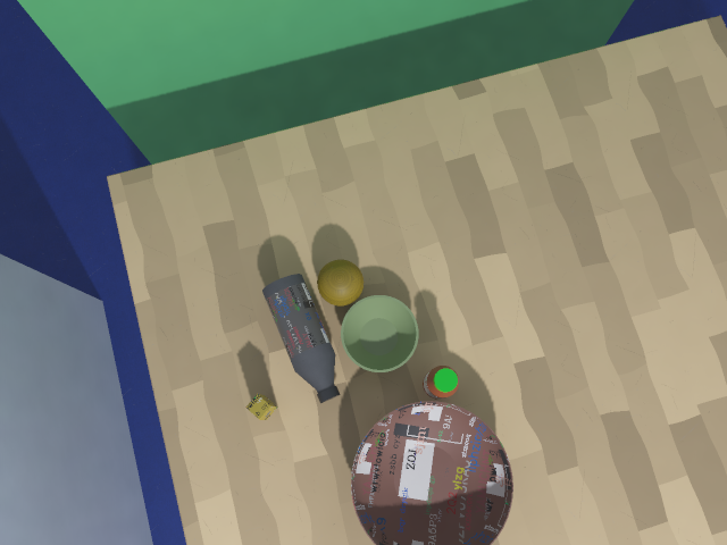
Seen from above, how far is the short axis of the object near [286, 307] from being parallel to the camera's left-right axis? 24 deg
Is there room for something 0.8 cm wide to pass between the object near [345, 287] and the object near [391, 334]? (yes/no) no
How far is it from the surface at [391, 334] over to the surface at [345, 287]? 10.5 cm
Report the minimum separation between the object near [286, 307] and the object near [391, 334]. 1.5 cm
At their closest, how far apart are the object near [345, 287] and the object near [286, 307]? 1.3 cm
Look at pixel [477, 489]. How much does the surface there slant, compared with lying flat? 34 deg
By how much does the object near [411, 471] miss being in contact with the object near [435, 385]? 0.6 cm
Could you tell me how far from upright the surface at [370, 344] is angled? 89 deg
